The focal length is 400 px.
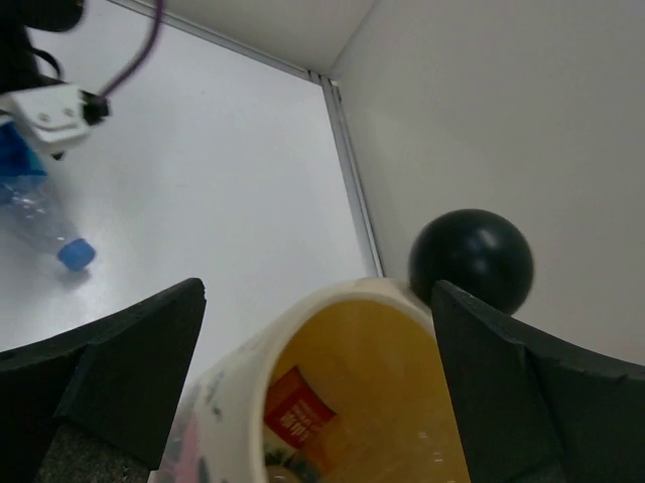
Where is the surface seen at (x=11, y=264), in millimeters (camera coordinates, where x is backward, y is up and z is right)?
(-417, -27, -341)

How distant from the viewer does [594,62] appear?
18.65 inches

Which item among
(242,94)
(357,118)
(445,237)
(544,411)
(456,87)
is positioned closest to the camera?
(544,411)

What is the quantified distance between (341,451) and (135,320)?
312 millimetres

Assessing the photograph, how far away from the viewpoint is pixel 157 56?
685 millimetres

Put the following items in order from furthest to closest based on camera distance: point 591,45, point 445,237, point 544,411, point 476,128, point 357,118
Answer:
point 357,118
point 476,128
point 591,45
point 445,237
point 544,411

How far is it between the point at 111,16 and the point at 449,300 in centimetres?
78.4

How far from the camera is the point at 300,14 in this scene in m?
0.864

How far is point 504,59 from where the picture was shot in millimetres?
582

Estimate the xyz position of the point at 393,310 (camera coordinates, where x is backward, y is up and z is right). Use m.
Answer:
(-0.243, -0.044, 0.038)

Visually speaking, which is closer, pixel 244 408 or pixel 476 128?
pixel 244 408

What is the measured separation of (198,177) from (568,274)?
0.525 meters

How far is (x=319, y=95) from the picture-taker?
91.2 cm

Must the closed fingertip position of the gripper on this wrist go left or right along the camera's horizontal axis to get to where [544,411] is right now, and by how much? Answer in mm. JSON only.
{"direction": "right", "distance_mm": 44}

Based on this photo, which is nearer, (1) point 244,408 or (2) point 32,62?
(1) point 244,408

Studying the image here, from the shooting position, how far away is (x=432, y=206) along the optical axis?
2.165 feet

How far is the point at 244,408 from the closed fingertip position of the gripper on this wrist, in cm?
13.3

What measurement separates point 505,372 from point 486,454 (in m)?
0.027

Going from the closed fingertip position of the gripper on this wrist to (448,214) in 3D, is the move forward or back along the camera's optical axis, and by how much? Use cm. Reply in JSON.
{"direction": "forward", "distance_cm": 9.4}

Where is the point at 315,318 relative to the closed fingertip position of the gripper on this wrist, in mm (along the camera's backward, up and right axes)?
(-139, -39, -5)

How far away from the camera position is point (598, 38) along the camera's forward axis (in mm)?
474

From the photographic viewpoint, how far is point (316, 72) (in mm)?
993

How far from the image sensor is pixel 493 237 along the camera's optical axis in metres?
0.223

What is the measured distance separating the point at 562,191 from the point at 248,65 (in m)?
0.642

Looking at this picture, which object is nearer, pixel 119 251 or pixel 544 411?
pixel 544 411

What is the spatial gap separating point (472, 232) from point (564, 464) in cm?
16.9

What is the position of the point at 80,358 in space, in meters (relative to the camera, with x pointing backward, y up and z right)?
(-0.078, -0.024, -0.050)
